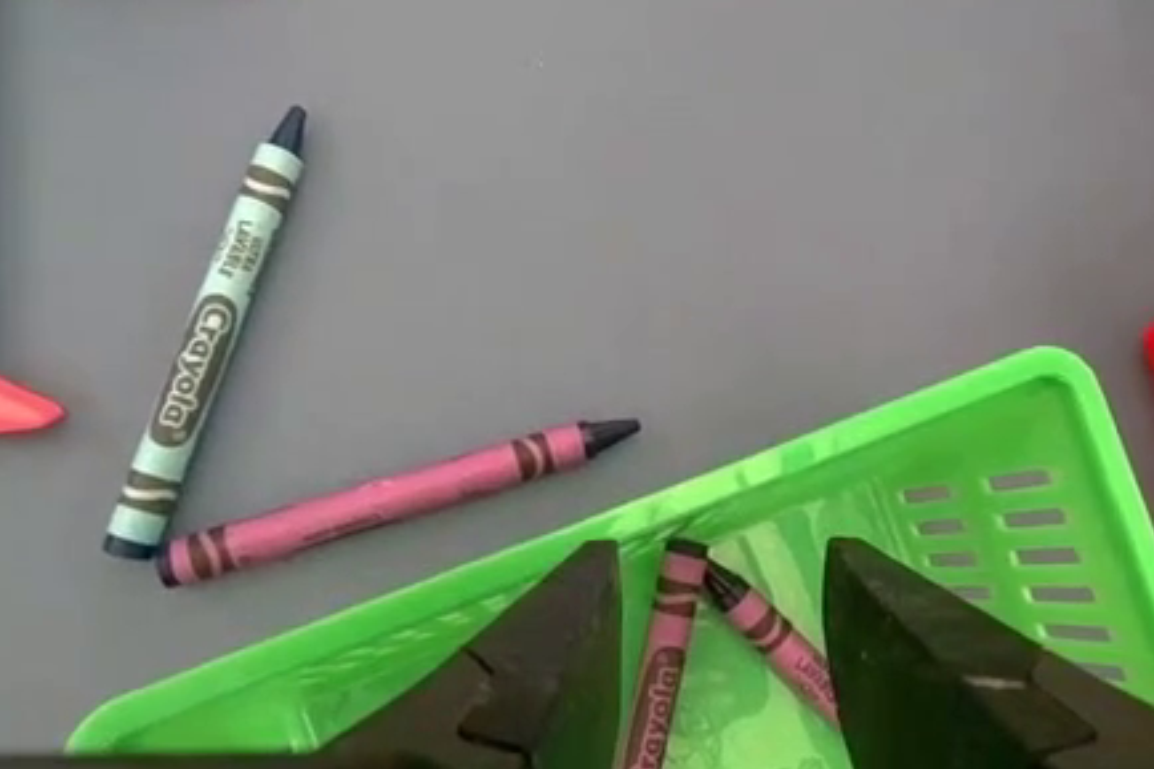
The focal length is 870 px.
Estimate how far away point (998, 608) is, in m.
0.163
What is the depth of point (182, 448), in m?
0.155
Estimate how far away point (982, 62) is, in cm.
19.9
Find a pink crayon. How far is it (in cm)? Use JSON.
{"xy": [668, 600], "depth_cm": 16.5}
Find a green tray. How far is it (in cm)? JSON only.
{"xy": [977, 474], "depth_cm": 15.7}
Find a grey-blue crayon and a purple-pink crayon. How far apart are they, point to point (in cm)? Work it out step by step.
Grey-blue crayon: pixel (144, 512), depth ≈ 15.2 cm
Purple-pink crayon: pixel (251, 541), depth ≈ 15.5 cm
Gap across the image ≈ 1.9 cm
Depth gap = 15.5 − 15.2 = 0.3 cm
Total distance = √(gap across the image² + depth gap²) = √(1.9² + 0.3²) = 1.9 cm
